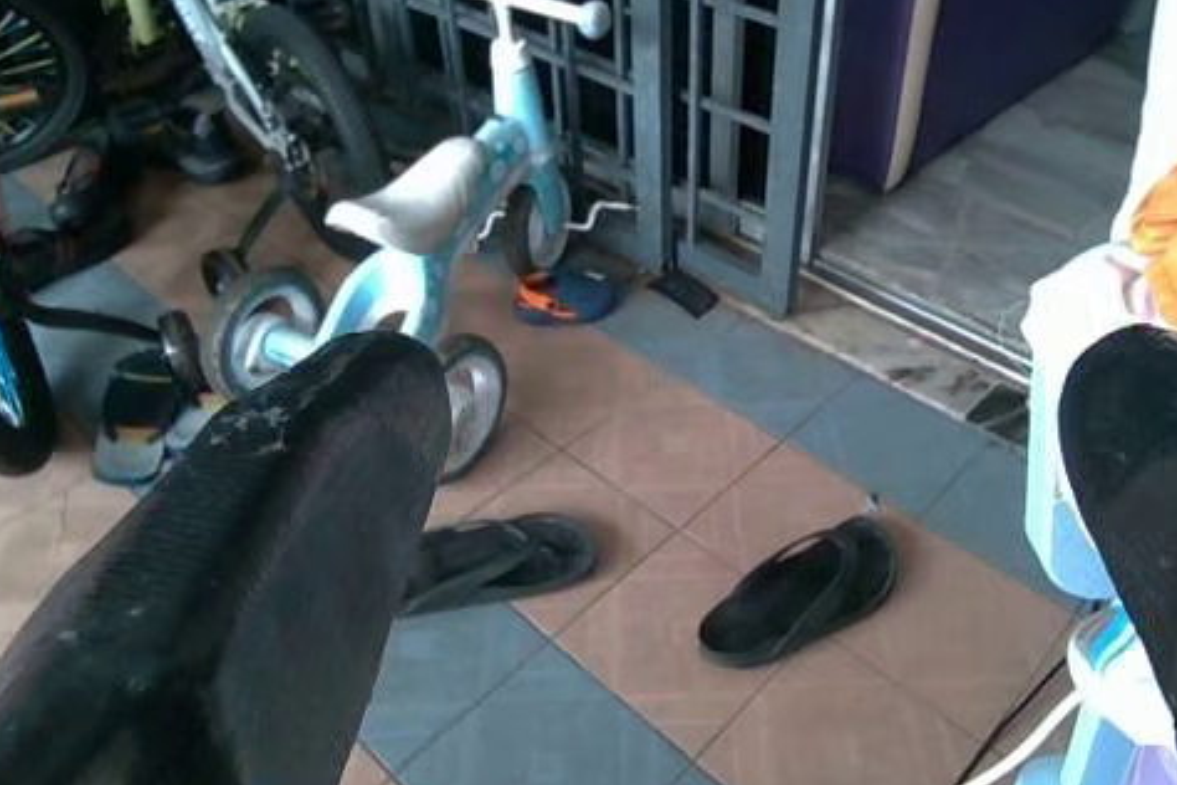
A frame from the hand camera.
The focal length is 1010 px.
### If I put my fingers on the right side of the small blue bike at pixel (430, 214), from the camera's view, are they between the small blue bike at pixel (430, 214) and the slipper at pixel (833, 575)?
yes

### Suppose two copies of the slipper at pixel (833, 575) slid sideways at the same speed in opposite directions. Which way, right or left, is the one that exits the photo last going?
left

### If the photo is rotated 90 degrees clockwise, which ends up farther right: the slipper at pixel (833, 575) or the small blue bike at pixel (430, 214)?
the small blue bike

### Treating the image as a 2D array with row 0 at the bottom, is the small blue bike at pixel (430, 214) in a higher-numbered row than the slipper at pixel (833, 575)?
yes

